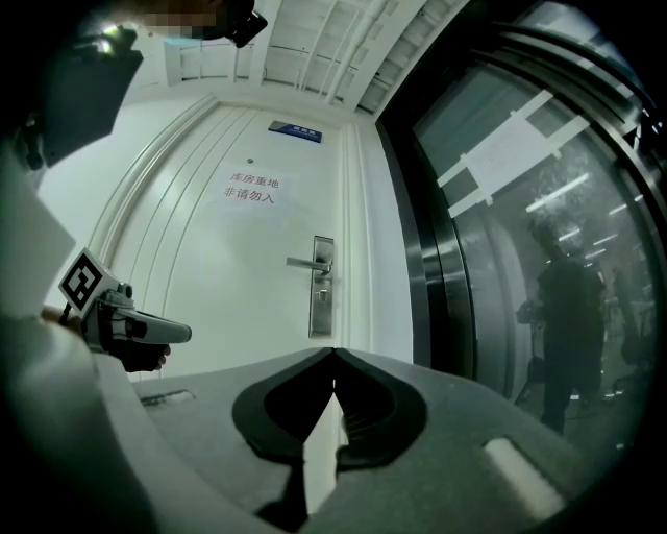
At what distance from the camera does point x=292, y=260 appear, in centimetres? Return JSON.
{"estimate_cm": 40.6}

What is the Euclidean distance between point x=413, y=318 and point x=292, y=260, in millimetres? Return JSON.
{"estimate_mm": 471}

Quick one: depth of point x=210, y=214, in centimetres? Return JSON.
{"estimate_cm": 40.9}

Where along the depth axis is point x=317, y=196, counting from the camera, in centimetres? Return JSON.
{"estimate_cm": 57.3}

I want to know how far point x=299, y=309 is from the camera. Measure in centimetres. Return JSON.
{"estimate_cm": 44.5}

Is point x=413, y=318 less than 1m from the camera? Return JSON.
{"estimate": true}

